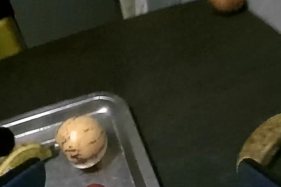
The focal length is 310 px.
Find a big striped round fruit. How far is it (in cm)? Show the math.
Position in the image: (81, 141)
Edge pixels: (64, 121), (101, 159)
Apparent size = √((101 - 64)² + (159 - 121)²) = 53 px
True size ≈ 5.3 cm
Depth = focal length · true size / apparent size = 310 · 5.3 / 53 = 31.0 cm
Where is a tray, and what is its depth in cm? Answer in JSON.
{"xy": [137, 153], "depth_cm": 30.8}
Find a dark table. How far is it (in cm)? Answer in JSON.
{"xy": [199, 71], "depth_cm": 41.4}
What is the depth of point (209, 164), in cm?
30.2
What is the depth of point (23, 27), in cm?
113.3
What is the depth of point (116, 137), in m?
0.346
